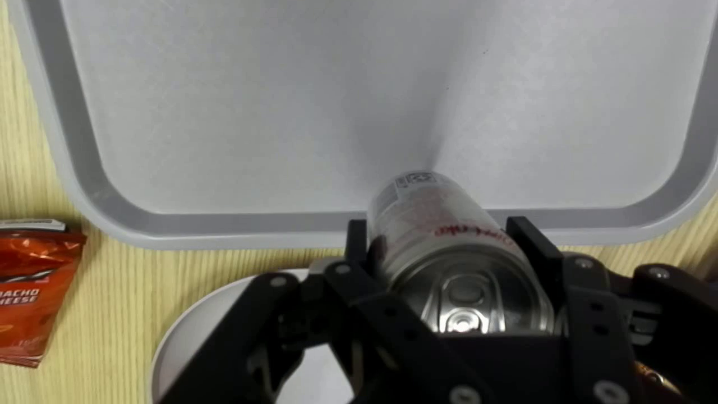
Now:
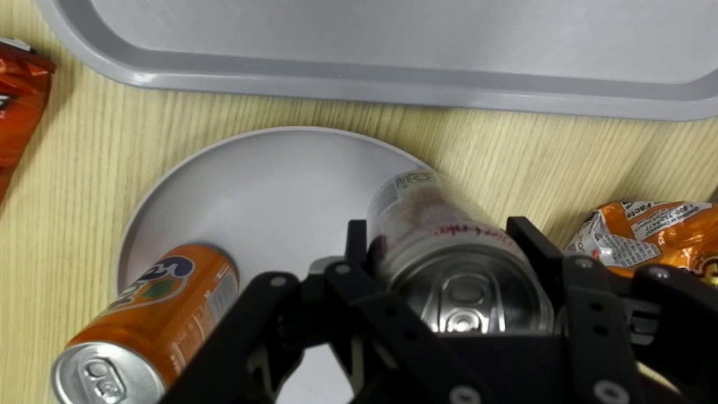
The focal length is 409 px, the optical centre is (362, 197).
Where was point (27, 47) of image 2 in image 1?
[62, 226]
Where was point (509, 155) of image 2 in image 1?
hidden
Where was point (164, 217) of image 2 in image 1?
[185, 341]
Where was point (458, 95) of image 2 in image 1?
hidden
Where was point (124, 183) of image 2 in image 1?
[150, 313]
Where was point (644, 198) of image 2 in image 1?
hidden
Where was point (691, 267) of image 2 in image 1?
hidden
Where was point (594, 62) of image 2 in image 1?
[543, 193]
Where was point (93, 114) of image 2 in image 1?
[119, 263]
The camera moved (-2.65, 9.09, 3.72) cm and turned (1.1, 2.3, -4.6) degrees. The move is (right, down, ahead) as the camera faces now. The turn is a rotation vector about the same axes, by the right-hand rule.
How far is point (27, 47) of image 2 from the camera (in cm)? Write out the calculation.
Same point in image 1: (62, 226)
Lens distortion: small
Corrected for the turn = (62, 226) rotated by (-1.1, -2.3, 4.6) degrees = (34, 209)
Disparity in y = 209 - 47 = 162 px
Pixels from centre = 209 - 197 = 12 px
Depth = (focal length * move down - pixels from centre * move ahead) / disparity = (409 * 9.09 - 12 * 3.72) / 162 = (3717.81 - 44.64) / 162 = 3673.17 / 162 = 22.7 cm
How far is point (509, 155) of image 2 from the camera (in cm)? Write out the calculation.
Same point in image 1: hidden, so can't triangulate
Depth ≈ 25.9 cm
